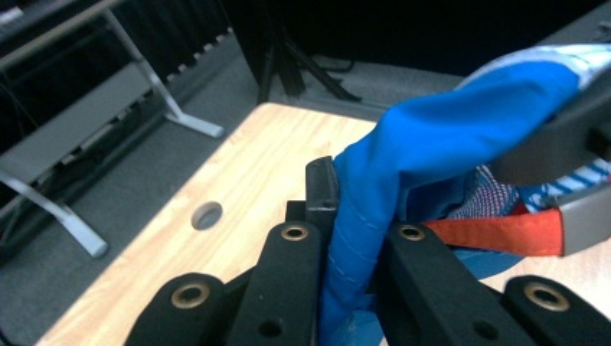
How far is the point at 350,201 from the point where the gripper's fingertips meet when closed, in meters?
0.04

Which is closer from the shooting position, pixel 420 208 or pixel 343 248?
pixel 343 248

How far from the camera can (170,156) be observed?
1.62 m

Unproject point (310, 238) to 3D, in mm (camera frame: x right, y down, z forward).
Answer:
(1, 15, 73)

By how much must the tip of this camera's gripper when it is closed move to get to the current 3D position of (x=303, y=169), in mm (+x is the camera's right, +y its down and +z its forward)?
(-12, -12, 351)

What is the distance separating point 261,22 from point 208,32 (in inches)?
43.12

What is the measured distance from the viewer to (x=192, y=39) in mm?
2174

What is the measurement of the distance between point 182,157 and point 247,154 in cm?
118.5

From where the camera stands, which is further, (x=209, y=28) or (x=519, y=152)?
(x=209, y=28)

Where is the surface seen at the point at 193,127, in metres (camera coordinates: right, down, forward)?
(-0.593, -0.242, 1.676)

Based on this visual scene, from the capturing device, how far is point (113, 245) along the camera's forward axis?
4.301 feet

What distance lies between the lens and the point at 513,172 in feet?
0.25

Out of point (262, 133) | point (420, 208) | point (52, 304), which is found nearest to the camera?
point (420, 208)

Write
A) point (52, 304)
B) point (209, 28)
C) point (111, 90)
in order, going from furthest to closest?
point (209, 28) > point (111, 90) > point (52, 304)

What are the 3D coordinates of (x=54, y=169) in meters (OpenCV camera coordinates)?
(-1.449, -0.019, 1.792)

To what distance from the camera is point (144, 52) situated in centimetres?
194.9

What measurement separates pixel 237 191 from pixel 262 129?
0.448 feet

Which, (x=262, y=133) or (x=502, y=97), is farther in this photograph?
(x=262, y=133)

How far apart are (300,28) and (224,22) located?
1076 mm

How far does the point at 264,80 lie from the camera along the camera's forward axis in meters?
1.48

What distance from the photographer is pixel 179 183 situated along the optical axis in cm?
145.6

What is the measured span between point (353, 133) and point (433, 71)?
97.4 cm

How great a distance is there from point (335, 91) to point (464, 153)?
1436 millimetres

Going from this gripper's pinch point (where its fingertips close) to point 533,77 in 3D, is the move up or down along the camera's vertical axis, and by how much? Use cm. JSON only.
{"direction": "up", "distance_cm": 2.5}

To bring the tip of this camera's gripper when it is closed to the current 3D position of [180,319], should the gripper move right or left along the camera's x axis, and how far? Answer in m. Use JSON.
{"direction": "left", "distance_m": 0.032}

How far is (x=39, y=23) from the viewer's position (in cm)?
81.2

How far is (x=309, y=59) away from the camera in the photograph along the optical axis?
1.44 metres
